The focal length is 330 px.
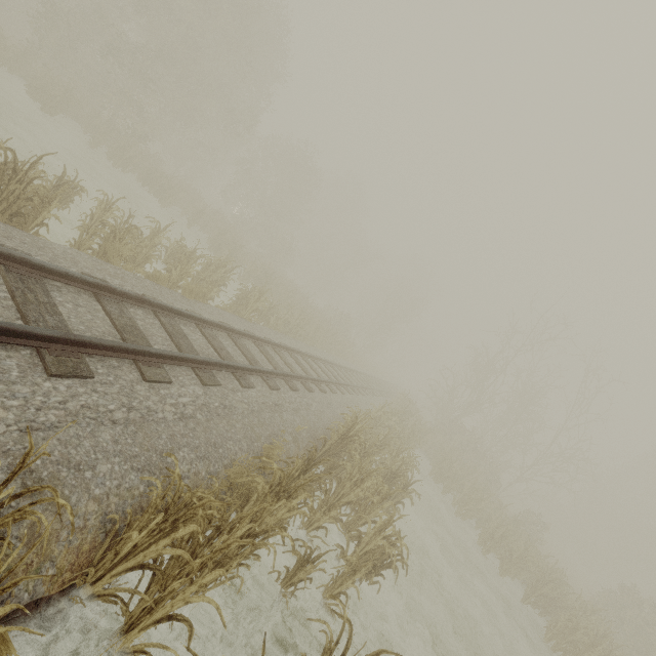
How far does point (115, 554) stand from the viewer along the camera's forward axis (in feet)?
9.34

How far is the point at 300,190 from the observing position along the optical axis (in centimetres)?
3400

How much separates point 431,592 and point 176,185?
22.3 metres

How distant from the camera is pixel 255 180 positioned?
102 feet

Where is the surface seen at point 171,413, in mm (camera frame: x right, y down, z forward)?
(-2253, 1233, 4727)

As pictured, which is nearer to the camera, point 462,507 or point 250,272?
point 462,507

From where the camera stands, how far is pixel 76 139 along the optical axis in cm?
1714

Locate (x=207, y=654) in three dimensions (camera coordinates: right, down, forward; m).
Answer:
(-1.34, 3.63, 3.65)

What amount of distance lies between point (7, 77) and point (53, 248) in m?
18.8

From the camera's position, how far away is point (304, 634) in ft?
15.6

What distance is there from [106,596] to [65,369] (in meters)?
2.28

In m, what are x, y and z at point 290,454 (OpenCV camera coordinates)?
(-0.80, 2.71, 7.03)

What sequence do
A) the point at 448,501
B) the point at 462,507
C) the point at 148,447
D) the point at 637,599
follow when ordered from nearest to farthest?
the point at 148,447 → the point at 462,507 → the point at 448,501 → the point at 637,599

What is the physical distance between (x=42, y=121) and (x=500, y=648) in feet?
85.9

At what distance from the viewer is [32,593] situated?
2604mm

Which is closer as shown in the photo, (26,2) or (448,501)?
(448,501)

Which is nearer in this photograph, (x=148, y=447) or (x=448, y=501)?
(x=148, y=447)

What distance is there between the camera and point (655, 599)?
31.7 meters

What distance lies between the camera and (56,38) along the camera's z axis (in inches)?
688

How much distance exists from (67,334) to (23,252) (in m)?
1.98

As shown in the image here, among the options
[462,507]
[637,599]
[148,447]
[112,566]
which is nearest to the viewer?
[112,566]
